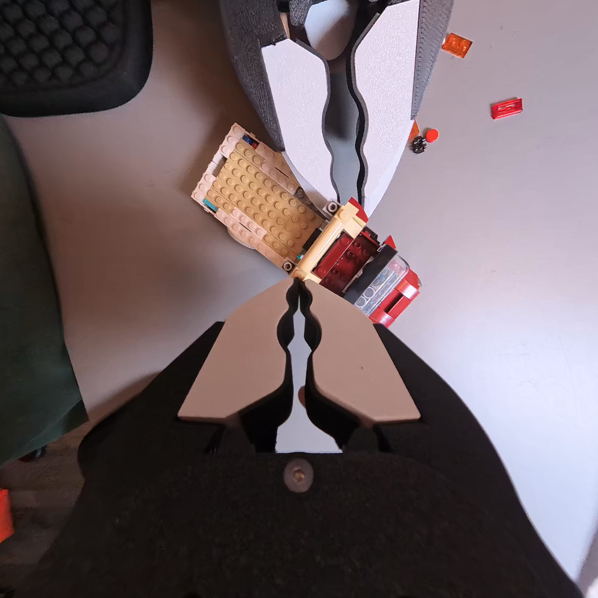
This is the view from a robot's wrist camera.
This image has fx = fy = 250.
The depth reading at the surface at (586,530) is 205 mm.
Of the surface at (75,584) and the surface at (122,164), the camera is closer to the surface at (75,584).
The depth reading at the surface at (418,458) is 56 mm.
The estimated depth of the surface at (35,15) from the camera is 196 mm.
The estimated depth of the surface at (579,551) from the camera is 208 mm.
